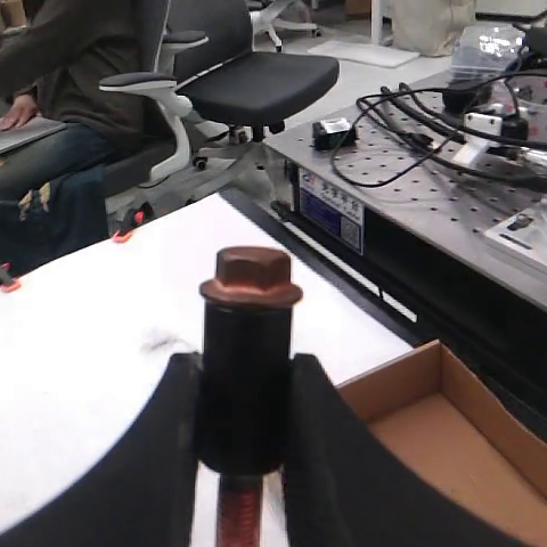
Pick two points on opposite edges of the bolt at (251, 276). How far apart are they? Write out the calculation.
Physical size ≈ 1.2 cm
Endpoints: (251, 247), (251, 304)
Size in pixels = 304 - 247 = 57 px
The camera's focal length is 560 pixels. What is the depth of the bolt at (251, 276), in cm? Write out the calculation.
Depth = focal length · physical size / size in pixels = 560 · 1.2 / 57 = 11.8 cm
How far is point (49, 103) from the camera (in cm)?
143.6
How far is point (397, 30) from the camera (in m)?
3.336
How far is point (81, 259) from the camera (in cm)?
65.7
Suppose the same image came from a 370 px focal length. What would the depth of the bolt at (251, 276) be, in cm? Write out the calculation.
Depth = focal length · physical size / size in pixels = 370 · 1.2 / 57 = 7.8 cm
